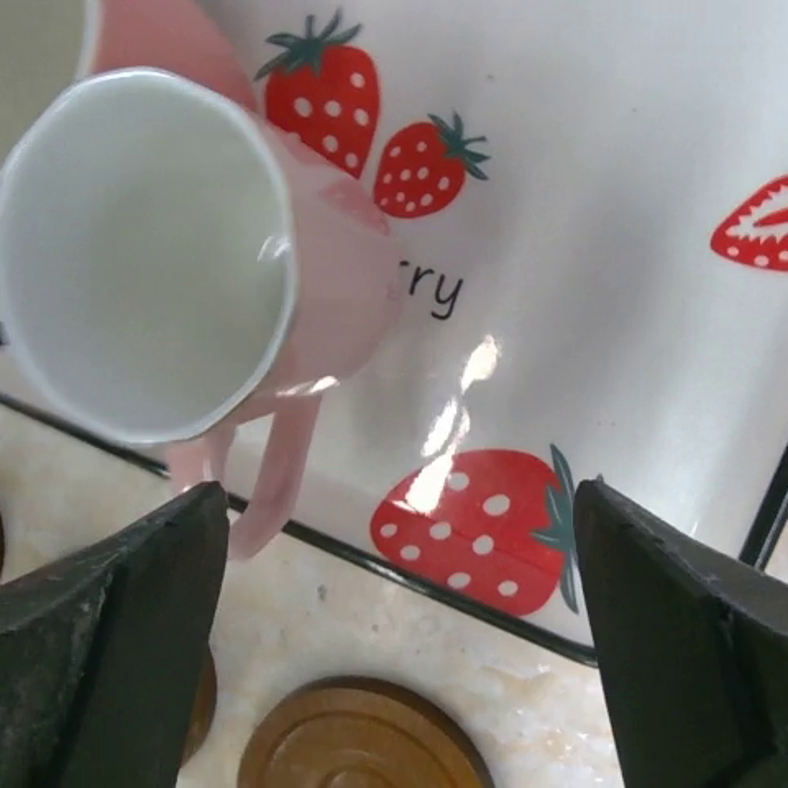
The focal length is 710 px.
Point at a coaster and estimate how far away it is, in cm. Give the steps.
Position in the image: (353, 731)
Edges: (255, 732), (463, 732)
Size in the image = 463 - 255 = 208 px
True size: about 8.7 cm
Depth = focal length * true size / size in the image = 710 * 8.7 / 208 = 29.7 cm
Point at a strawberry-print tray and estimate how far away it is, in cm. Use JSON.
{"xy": [647, 168], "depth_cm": 23.3}
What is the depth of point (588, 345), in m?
0.245
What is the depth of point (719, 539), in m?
0.238
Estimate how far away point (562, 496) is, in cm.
25.3
